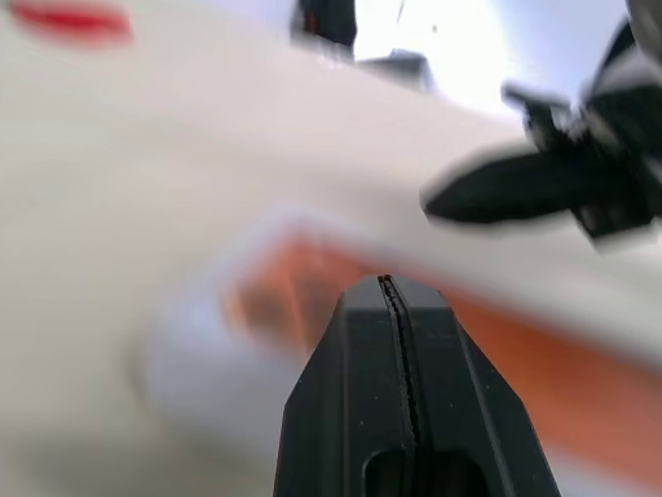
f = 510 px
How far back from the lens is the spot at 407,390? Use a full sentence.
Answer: From the viewpoint of this photo, the spot at 407,390 is 2.5 in away.
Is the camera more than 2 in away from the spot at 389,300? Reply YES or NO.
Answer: YES.
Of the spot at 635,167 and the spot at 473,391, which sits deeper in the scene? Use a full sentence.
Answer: Of the spot at 635,167 and the spot at 473,391, the more distant from the viewpoint is the spot at 635,167.
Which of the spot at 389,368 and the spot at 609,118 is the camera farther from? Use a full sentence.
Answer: Between the spot at 389,368 and the spot at 609,118, the greater distance from the camera belongs to the spot at 609,118.
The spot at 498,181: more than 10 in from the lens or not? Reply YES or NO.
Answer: NO.
